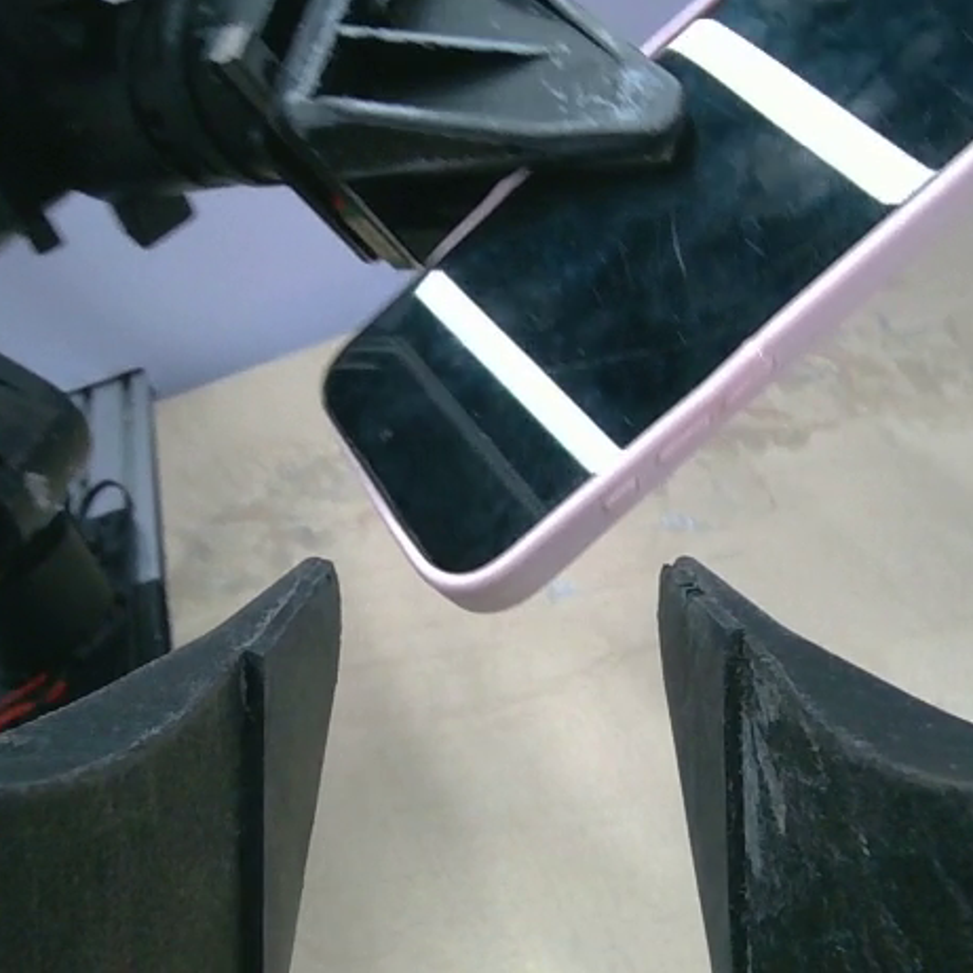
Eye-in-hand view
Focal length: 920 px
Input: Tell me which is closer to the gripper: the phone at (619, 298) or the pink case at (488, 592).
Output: The pink case
